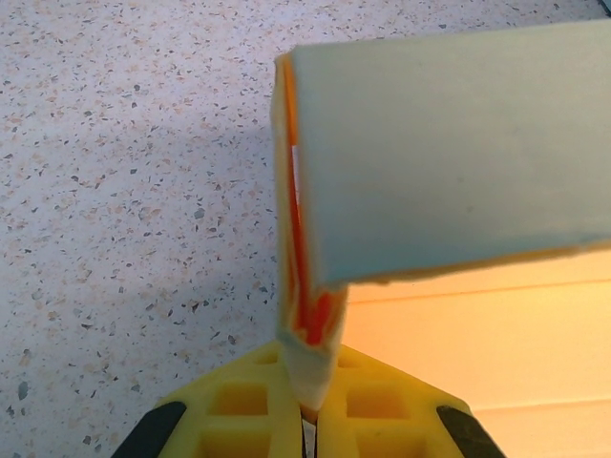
Camera distance of the pale panel @ (449, 153)?
a) 4 cm
b) 8 cm
c) 3 cm
Answer:
a
How far is the spot at (2, 171) from me, looking through this camera?
a) 98 cm
b) 17 cm
c) 54 cm
d) 30 cm
Answer:
b
depth of the spot at (115, 99)
a) 11 cm
b) 18 cm
Answer:
b
